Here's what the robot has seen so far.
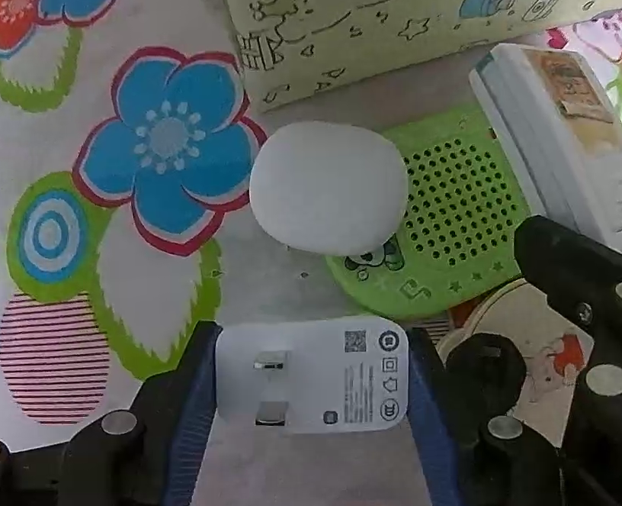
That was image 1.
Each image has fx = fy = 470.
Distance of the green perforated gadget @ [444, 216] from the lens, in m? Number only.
0.172

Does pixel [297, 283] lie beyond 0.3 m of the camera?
no

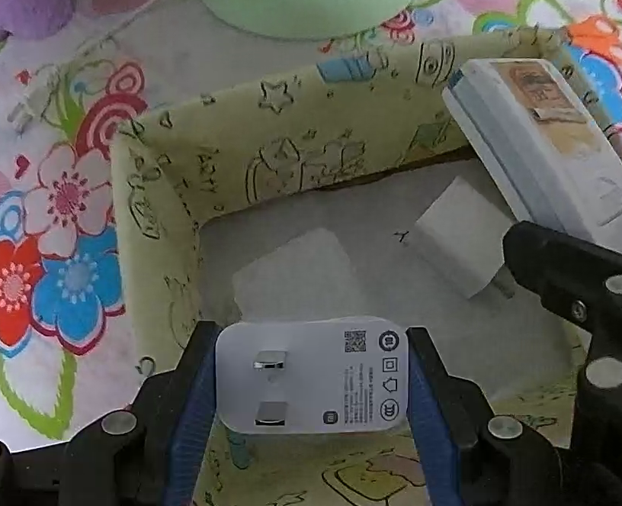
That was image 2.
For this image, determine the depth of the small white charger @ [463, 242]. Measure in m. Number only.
0.213

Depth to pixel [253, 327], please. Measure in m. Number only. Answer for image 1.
0.108

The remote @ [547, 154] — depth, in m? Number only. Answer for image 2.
0.111

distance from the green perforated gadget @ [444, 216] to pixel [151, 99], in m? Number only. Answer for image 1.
0.134

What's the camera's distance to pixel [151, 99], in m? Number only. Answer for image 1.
0.190

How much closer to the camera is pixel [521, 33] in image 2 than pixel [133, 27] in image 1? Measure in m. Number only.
0.028

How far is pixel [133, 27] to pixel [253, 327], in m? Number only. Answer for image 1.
0.172

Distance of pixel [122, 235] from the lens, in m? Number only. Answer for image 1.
0.180

